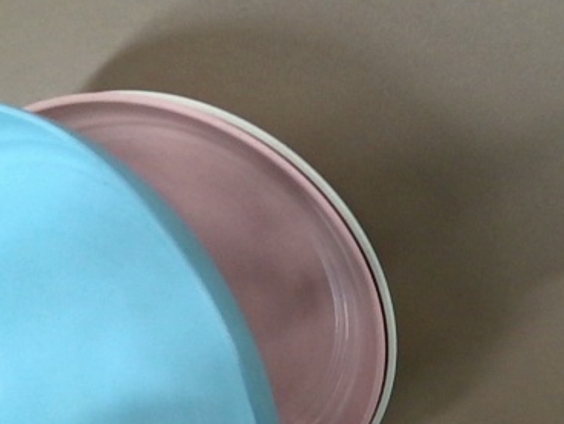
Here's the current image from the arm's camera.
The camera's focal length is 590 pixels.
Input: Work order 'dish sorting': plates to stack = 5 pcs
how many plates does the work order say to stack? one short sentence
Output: The work order says to stack 5 pcs.
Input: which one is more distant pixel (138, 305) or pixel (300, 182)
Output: Pixel (300, 182)
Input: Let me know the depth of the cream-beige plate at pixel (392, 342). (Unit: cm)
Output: 21.7 centimetres
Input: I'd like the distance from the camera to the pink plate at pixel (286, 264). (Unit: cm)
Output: 23.2 centimetres
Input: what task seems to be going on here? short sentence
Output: It looks like plates are being stacked or unstacked.
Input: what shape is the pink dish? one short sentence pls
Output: It looks round, with a curved raised rim.
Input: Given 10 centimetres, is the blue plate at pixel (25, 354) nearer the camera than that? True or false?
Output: False
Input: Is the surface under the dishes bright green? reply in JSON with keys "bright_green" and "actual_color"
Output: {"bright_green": false, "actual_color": "brownish grey"}
